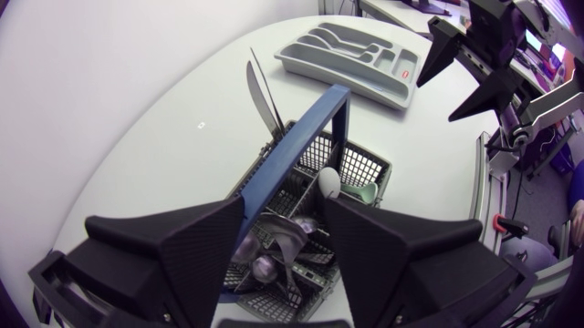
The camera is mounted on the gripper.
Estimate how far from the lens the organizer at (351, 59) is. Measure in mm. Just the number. 465
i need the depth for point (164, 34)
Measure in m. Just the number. 0.514
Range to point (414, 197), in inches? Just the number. 11.9
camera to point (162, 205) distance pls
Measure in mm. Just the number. 365
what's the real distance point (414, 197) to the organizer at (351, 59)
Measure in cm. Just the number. 35.4
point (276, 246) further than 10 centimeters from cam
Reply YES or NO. YES.
